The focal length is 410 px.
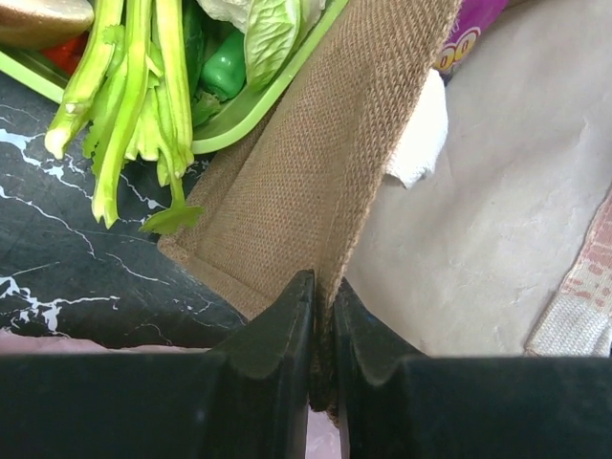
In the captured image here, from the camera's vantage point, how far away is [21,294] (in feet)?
1.022

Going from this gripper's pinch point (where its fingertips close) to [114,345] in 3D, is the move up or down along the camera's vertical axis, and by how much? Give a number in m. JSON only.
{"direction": "down", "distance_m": 0.075}

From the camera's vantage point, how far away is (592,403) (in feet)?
0.098

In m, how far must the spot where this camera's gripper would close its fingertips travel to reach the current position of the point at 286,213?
0.040

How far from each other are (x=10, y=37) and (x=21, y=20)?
0.015m

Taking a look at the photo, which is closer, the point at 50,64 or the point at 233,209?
the point at 233,209

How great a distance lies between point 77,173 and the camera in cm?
31.6

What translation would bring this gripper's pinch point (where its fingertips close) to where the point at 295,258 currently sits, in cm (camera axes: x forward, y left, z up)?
(1.3, 1.0, 0.8)

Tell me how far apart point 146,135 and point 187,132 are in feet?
0.077

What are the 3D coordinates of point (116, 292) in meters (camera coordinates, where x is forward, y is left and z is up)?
(0.337, 0.151, -0.050)

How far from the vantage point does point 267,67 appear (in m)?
0.271

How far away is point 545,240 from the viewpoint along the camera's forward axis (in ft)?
0.745

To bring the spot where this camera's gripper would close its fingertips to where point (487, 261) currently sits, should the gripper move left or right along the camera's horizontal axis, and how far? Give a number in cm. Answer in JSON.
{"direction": "right", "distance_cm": 10.0}

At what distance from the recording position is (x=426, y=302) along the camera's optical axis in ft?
0.794

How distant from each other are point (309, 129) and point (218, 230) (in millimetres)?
90

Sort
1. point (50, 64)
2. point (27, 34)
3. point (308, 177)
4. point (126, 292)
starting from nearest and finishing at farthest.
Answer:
point (308, 177)
point (27, 34)
point (50, 64)
point (126, 292)

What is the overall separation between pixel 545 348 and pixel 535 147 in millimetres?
138

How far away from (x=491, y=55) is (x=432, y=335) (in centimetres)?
23.2

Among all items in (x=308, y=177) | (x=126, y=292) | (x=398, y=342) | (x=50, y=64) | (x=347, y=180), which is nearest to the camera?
(x=398, y=342)

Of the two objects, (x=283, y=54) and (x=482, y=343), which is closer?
(x=482, y=343)

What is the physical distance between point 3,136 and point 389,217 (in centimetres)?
27.8

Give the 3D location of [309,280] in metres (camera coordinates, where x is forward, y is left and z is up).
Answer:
(0.133, -0.001, -0.016)

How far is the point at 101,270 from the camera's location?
0.331 m

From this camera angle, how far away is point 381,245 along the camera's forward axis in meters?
0.296

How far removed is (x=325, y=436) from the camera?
0.331 metres

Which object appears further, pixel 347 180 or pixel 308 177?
pixel 308 177

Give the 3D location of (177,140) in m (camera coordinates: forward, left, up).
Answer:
(0.249, 0.075, 0.053)
